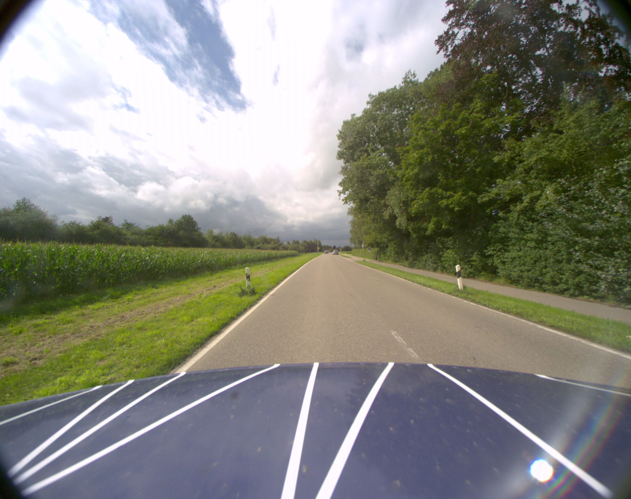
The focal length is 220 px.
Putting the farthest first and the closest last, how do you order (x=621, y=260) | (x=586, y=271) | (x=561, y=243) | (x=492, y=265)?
(x=492, y=265) → (x=561, y=243) → (x=586, y=271) → (x=621, y=260)

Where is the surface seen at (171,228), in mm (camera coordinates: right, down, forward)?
(-48587, -7925, 73929)

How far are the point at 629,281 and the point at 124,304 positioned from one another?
53.6ft

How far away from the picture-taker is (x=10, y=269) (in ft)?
20.7

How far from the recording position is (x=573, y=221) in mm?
7300

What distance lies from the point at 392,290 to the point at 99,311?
10035mm

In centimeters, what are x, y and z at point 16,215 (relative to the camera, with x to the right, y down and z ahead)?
(-5769, -712, 4265)

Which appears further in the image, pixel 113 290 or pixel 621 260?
pixel 113 290

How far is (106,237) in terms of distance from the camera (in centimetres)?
5699

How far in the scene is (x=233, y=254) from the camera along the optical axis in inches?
942

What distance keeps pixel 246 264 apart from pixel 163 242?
59.0m

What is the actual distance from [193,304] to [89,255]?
499 cm

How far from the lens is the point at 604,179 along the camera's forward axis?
324 inches

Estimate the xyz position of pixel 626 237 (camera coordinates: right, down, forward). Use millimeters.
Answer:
(10561, -479, 7559)

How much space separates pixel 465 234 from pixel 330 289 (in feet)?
33.2

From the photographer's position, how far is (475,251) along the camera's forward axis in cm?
1380

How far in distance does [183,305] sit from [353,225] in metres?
69.0

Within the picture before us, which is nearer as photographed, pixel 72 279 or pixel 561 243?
pixel 72 279

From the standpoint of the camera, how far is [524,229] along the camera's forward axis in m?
10.8

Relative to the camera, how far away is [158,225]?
72.7 metres

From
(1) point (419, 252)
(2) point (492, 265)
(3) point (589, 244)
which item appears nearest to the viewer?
(3) point (589, 244)

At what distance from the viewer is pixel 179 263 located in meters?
13.8

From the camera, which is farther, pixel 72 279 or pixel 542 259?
pixel 542 259
